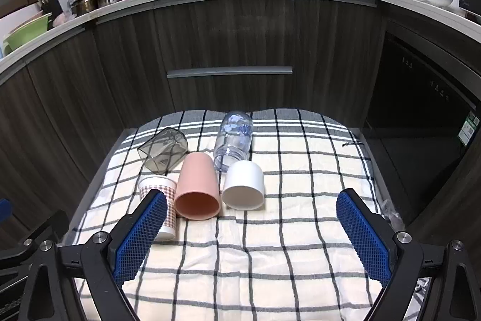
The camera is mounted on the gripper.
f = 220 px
### Is the white cup at (243, 193) too wide for fingers limited to a 2.5 cm opening? Answer yes or no.
yes

### the move from the white cup at (243, 193) to the pink cup at (197, 199) in camera left/right, up/down, forward/back?
7.8 cm to the left, then 2.1 cm down, then 2.4 cm forward

